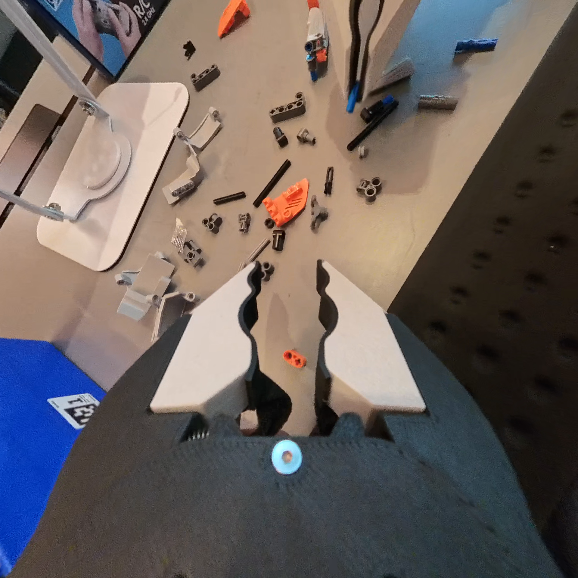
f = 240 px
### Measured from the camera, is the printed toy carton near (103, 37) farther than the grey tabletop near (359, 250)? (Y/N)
Y

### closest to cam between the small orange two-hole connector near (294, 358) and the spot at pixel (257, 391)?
The spot at pixel (257, 391)

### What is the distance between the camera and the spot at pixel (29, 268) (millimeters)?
Approx. 303 millimeters

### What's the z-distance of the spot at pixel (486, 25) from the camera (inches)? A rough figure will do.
Approx. 7 inches

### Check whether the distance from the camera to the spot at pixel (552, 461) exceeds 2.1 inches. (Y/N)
Y

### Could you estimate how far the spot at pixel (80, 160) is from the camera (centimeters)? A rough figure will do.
Approx. 30 centimeters

